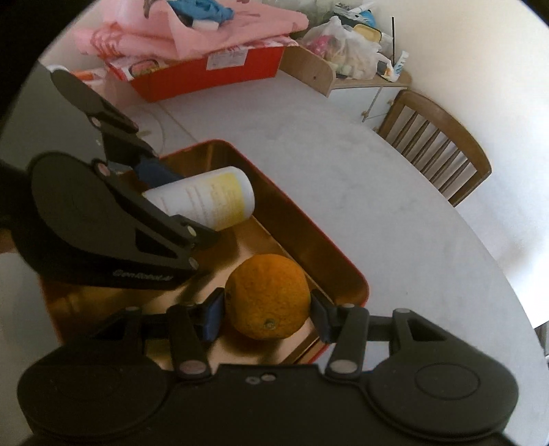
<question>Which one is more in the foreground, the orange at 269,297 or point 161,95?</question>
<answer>Pretty sure it's the orange at 269,297.</answer>
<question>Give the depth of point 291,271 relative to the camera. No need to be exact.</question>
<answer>The depth is 13 cm.</answer>
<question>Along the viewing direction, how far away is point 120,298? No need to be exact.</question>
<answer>Roughly 17 cm from the viewpoint.</answer>
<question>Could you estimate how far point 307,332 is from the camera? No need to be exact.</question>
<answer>The depth is 19 cm.</answer>
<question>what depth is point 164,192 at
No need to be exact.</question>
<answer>About 15 cm.</answer>
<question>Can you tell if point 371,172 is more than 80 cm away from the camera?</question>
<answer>No.</answer>
